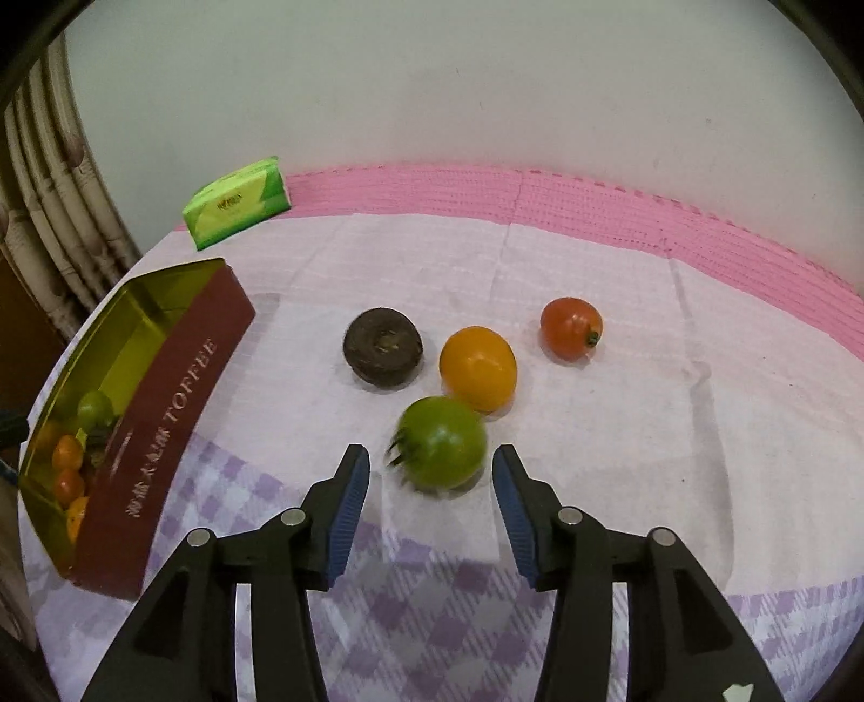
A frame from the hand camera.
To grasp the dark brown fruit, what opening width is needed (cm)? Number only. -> 3.9
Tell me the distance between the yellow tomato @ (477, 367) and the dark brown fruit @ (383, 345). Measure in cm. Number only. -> 4.7
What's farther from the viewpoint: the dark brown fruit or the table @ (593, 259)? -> table
